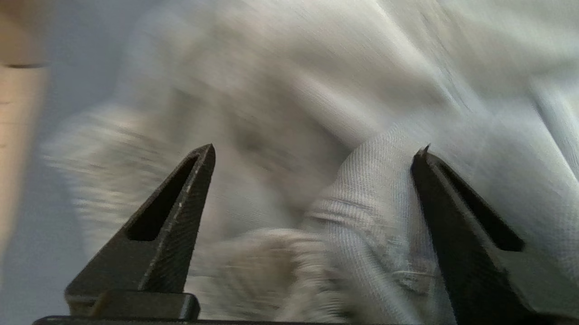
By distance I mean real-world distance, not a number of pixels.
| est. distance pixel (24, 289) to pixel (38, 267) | 1.4 centimeters |
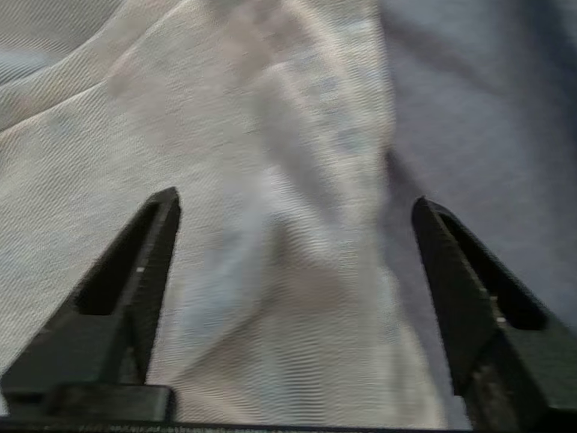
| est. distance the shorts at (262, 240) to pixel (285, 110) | 5.3 centimeters |
